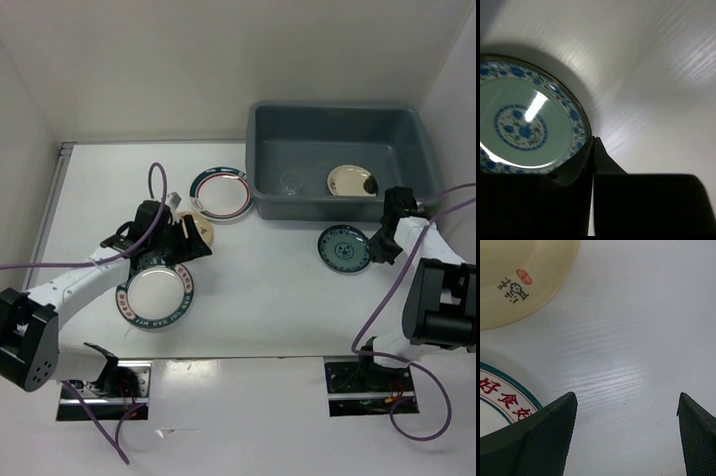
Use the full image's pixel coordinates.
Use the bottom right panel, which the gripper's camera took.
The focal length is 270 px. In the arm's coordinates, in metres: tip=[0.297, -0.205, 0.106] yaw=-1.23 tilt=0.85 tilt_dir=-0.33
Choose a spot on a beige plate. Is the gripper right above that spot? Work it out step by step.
Beige plate: at (486, 255)
Spot straight below the gripper: (564, 363)
Gap right in the picture ≈ -0.050 m
Gap up in the picture ≈ 0.080 m
Picture right, in the arm's axes = (cos(yaw), sin(yaw)) = (cos(-1.23), sin(-1.23)) = (0.334, -0.942)
Picture up, in the arm's axes = (-sin(yaw), cos(yaw)) = (0.942, 0.334)
Move = gap right × picture right + gap up × picture up = -0.050 × (0.334, -0.942) + 0.080 × (0.942, 0.334) = (0.059, 0.074) m
Goal = tip + move = (0.297, -0.205) + (0.059, 0.074) = (0.356, -0.131) m
Length of the move = √(0.059² + 0.074²) = 0.095 m
Lined up (within 0.02 m)? 0.095 ≥ 0.02, so no
